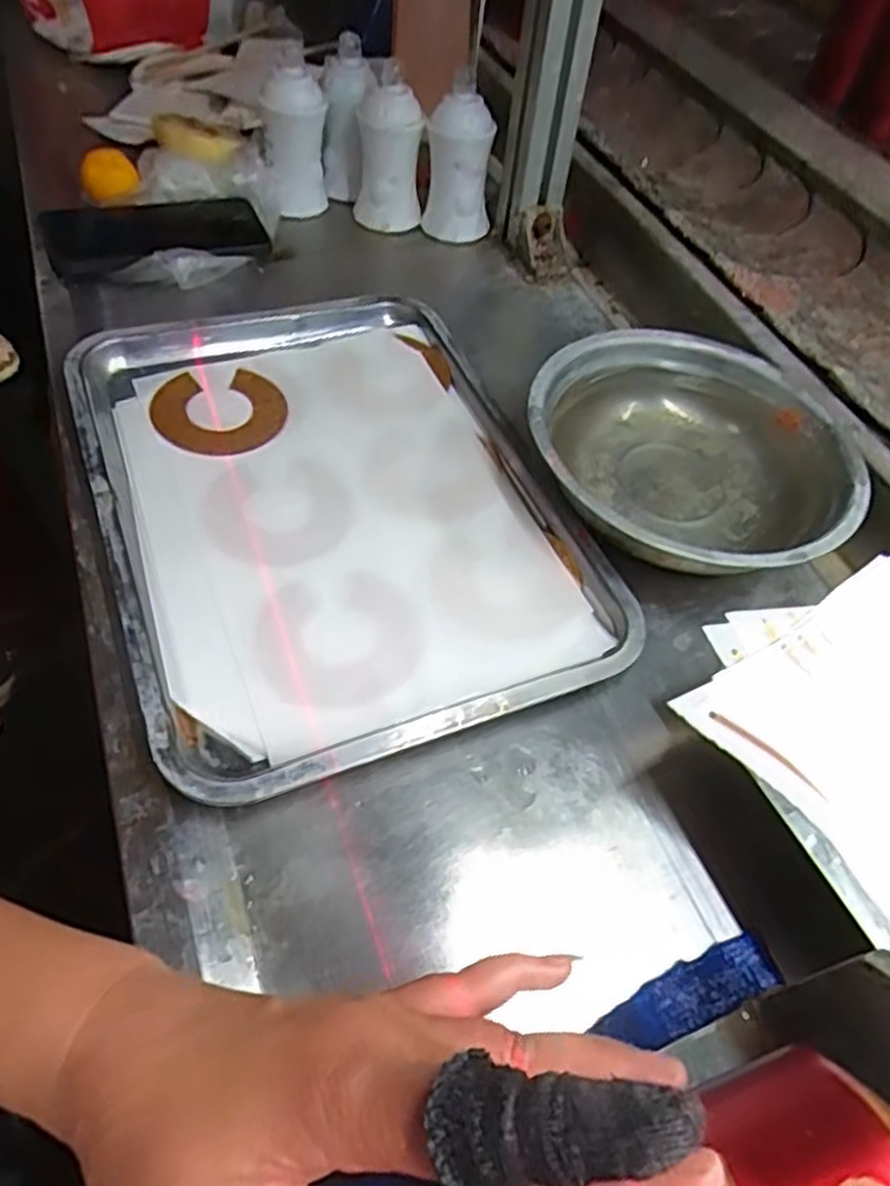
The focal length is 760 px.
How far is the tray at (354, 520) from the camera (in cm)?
44.2
